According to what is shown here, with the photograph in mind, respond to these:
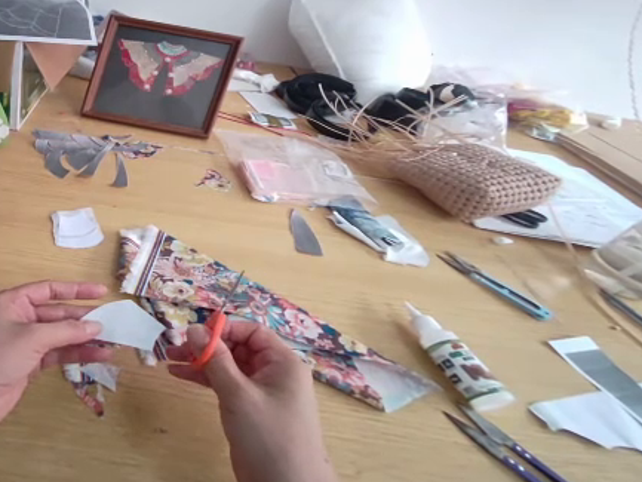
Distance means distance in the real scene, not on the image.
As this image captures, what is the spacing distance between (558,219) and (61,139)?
0.741m

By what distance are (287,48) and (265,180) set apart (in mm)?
747

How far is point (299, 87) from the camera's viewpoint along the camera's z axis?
97.3 centimetres

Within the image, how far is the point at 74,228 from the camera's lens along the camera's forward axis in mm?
463

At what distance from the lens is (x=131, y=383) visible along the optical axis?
14.89 inches

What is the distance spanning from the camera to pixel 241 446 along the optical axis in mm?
300

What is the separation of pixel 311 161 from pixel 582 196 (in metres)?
0.472

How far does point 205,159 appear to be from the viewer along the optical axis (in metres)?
0.683

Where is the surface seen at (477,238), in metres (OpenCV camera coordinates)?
(0.193, -0.013, 0.764)

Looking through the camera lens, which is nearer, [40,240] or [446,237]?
[40,240]

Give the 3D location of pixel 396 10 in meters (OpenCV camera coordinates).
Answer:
(0.188, -0.679, 1.062)

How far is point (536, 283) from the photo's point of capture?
2.382 feet

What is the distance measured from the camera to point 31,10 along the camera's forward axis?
1.533 ft

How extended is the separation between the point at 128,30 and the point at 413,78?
2.422ft

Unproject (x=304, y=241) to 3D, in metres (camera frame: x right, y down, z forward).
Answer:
(-0.020, 0.002, 0.608)

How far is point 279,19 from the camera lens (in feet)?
3.710

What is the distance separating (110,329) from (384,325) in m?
0.294

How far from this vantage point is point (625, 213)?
1.003 m

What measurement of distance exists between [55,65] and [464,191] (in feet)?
2.041
